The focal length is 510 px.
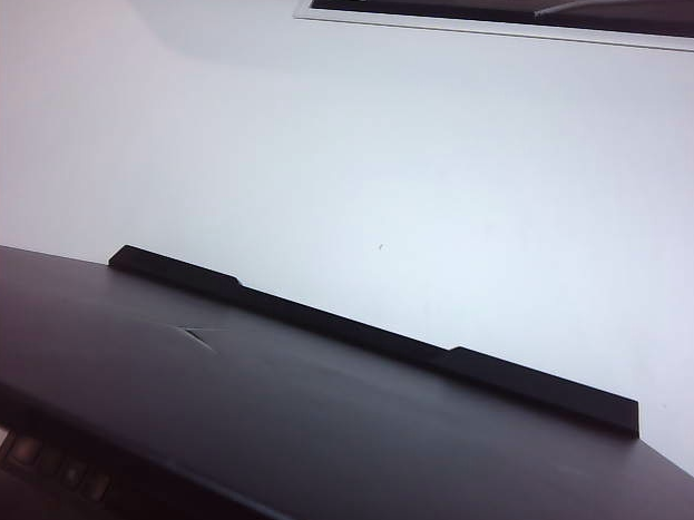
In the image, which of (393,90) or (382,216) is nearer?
(382,216)

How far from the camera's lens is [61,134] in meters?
0.497

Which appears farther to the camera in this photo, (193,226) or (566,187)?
(193,226)

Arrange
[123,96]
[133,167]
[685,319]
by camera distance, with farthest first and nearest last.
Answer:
[123,96]
[133,167]
[685,319]

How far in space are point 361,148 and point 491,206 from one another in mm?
118

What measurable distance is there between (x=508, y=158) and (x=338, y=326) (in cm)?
18.2

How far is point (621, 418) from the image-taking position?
0.281 meters

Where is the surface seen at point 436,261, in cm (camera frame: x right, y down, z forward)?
(6.3, 0.1, 35.5)

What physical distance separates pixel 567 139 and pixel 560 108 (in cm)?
3.1

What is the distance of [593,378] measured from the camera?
300 millimetres

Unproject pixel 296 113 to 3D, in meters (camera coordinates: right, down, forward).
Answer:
(-0.044, -0.130, 0.450)

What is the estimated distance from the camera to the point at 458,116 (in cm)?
41.2

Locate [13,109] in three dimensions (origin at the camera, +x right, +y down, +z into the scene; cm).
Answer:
(-34.6, -15.6, 53.0)

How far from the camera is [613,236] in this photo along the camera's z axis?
33.9 centimetres

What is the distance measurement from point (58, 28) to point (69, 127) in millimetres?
172

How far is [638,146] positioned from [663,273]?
102 millimetres

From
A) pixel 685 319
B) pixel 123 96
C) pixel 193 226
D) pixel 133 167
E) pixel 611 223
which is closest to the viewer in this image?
pixel 685 319

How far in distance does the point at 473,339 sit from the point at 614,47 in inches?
10.97

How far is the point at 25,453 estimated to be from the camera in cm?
32.7

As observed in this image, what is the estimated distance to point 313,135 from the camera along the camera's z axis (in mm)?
433

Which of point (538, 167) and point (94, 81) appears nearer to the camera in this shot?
point (538, 167)

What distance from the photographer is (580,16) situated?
0.437 meters

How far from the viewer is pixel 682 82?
0.385 meters
